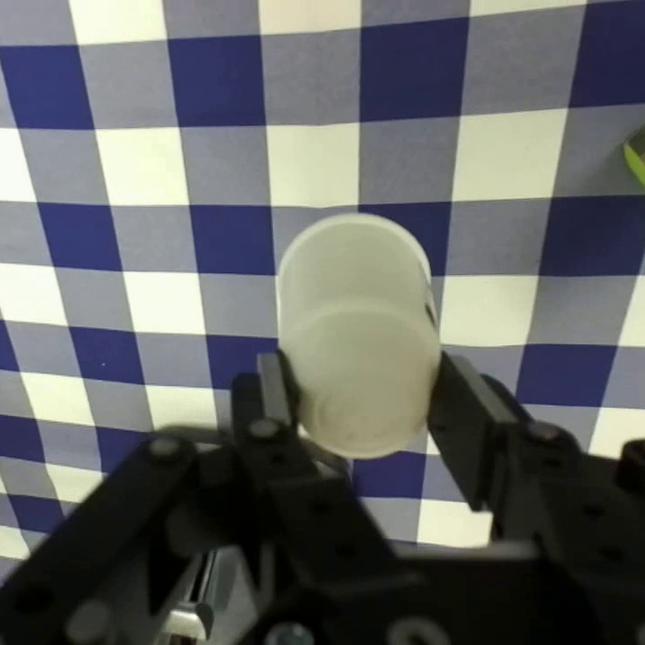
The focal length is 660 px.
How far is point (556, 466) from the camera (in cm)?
11.6
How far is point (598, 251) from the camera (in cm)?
31.7
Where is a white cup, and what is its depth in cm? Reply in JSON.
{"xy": [358, 331], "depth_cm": 14.9}
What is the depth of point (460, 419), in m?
0.151
